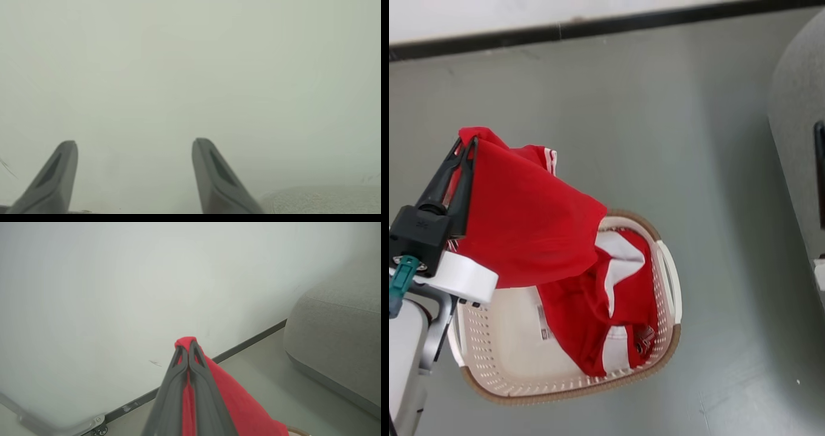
- Looking at this photo, what's the depth of the spot at pixel (156, 64)?
(A) 4650 mm
(B) 588 mm
(C) 2334 mm
(D) 1171 mm
- B
- Do you think the spot at pixel (108, 182) or the spot at pixel (98, 16) is closer to the camera?
(A) the spot at pixel (108, 182)
(B) the spot at pixel (98, 16)
- B
- If I'm looking through this camera, how far away is the spot at pixel (294, 182)?
(A) 700 mm
(B) 363 mm
- A
- Is the spot at pixel (223, 106) farther from the camera than the spot at pixel (88, 0)?
(A) Yes
(B) No
- A
- Tell me how far into the scene the spot at pixel (270, 3) sits, measured from the camera.
(A) 891 mm
(B) 565 mm
- B
- How far is the spot at pixel (156, 64) away from the spot at pixel (108, 182)?
(A) 305 mm
(B) 932 mm
(C) 533 mm
(D) 174 mm
- A
